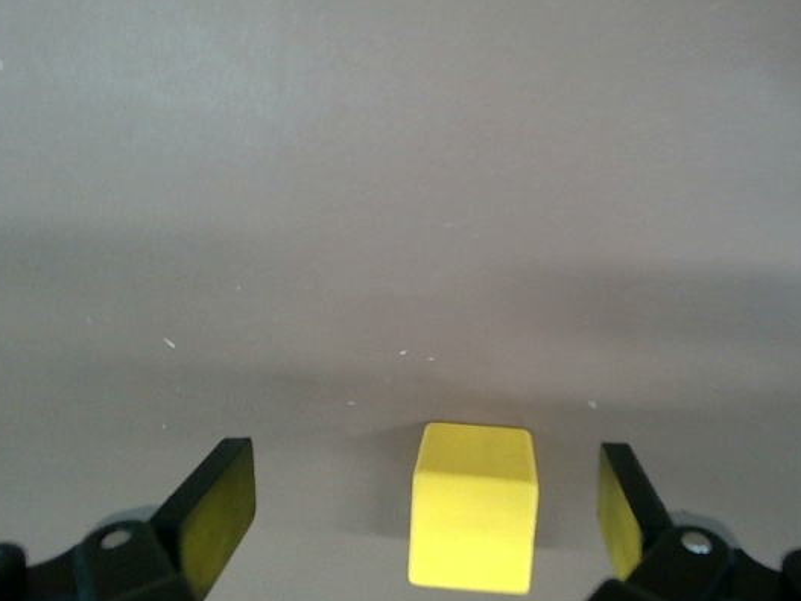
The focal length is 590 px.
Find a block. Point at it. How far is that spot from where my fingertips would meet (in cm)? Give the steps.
Where the fingertips would meet: pixel (431, 457), depth ≈ 16.4 cm
Block: pixel (476, 505), depth ≈ 22.4 cm
Forward = object depth - fingertip depth = 22.4 - 16.4 = 6.0 cm
Right of the fingertips ≈ 1.3 cm
Down from the fingertips ≈ 4.1 cm
Total distance = sqrt(forward^2 + right^2 + down^2) = sqrt(6.0^2 + 1.3^2 + 4.1^2) = 7.4 cm
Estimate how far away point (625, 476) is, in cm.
12.7
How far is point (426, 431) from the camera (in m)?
0.263
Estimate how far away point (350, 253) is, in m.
0.267
